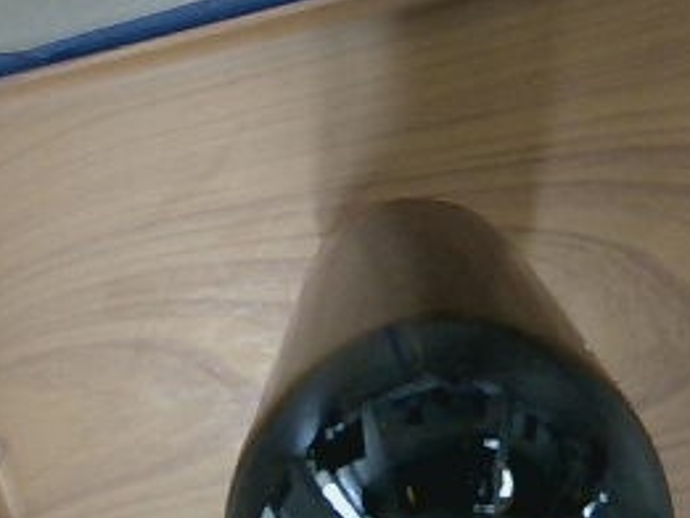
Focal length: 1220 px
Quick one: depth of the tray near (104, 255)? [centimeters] 37.1
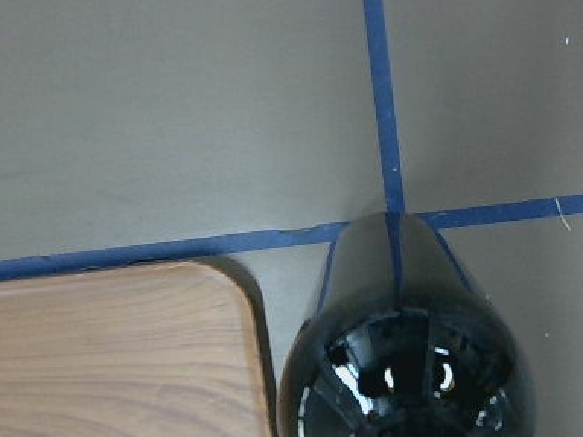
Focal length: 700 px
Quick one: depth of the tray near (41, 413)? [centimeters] 40.9
